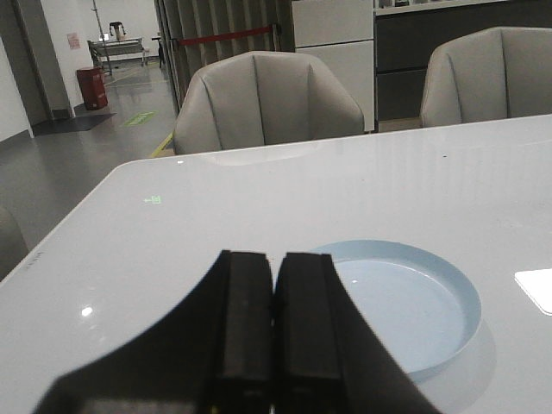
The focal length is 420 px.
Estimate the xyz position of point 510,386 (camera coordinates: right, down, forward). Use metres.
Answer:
(0.162, 0.138, 0.295)

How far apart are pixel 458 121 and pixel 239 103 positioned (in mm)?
568

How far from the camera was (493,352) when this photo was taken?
325mm

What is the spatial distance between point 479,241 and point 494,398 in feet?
0.72

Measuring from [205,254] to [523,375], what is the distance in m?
0.34

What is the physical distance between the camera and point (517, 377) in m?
0.30

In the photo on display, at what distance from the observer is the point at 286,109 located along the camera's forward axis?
117.7 cm

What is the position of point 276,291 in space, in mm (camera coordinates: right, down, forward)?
(0, 26, 105)

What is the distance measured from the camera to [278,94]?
46.47 inches

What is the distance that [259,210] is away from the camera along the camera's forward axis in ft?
2.01

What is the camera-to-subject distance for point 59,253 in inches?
22.05

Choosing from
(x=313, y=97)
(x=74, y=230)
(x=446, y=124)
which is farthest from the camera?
(x=313, y=97)

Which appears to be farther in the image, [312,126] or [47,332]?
[312,126]

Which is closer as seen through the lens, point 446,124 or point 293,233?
point 293,233

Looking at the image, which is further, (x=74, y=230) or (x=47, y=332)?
(x=74, y=230)

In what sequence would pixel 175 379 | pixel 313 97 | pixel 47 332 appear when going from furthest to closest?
pixel 313 97
pixel 47 332
pixel 175 379

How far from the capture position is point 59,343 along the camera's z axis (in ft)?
1.28

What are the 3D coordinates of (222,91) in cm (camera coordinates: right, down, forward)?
(-14.9, -26.1, 115.3)

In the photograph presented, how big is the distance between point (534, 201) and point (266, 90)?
78.8 centimetres

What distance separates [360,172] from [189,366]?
66.8cm

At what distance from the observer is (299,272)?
10.3 cm

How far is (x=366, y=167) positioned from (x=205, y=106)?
55.6 centimetres

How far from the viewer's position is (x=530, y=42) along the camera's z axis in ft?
3.45
